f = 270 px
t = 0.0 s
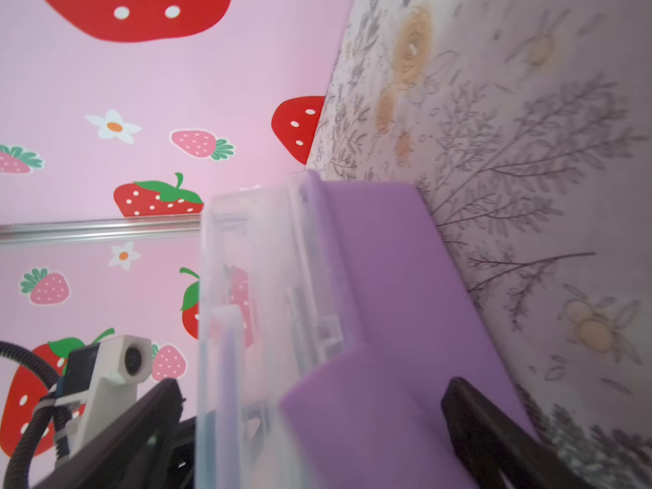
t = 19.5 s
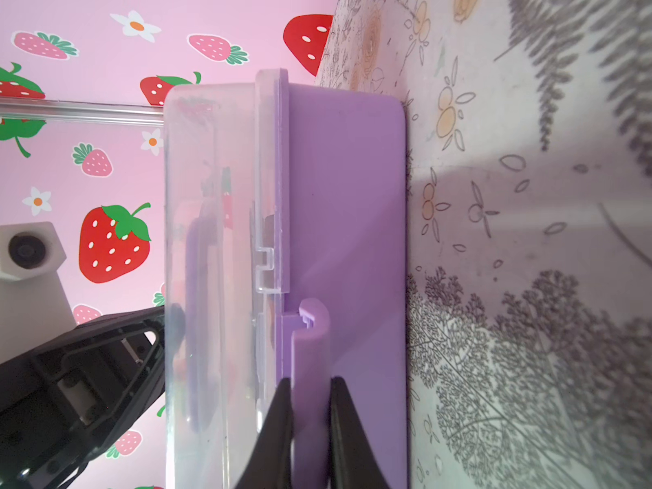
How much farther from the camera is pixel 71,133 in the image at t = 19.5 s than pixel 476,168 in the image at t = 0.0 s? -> 50.0 centimeters
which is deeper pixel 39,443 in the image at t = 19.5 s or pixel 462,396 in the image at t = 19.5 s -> pixel 39,443 in the image at t = 19.5 s
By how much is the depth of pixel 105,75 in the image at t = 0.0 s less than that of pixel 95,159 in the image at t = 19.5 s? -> 34.2 centimeters
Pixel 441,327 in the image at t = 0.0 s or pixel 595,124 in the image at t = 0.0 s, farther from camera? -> pixel 441,327 in the image at t = 0.0 s
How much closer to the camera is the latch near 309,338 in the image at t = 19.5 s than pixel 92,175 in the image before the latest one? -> 37.3 centimeters
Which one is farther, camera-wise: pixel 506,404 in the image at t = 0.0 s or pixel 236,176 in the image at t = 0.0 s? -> pixel 236,176 in the image at t = 0.0 s
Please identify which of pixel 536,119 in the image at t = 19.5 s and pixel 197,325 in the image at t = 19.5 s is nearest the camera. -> pixel 536,119 in the image at t = 19.5 s
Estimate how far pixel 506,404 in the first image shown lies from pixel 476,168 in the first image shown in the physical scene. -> 9.7 centimeters
